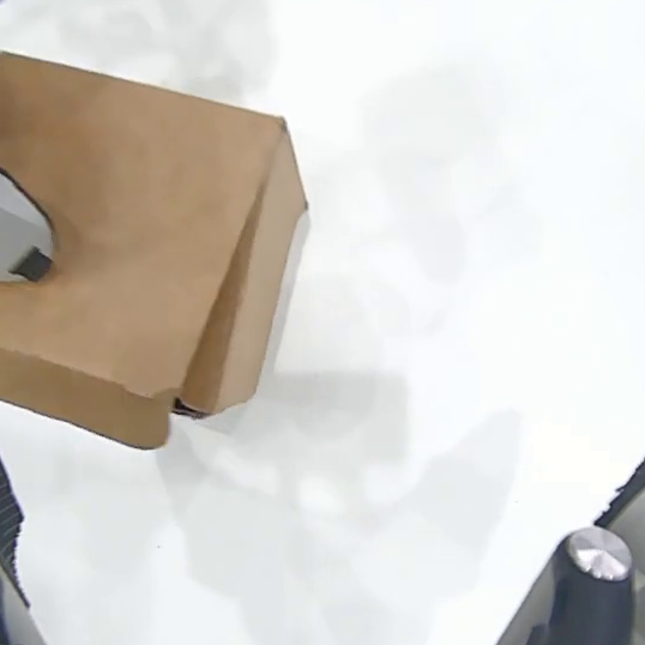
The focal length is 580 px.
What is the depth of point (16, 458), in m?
0.249
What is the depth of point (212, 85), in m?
0.227
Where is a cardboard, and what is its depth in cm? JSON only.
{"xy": [174, 200], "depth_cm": 13.8}
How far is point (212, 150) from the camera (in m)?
0.143
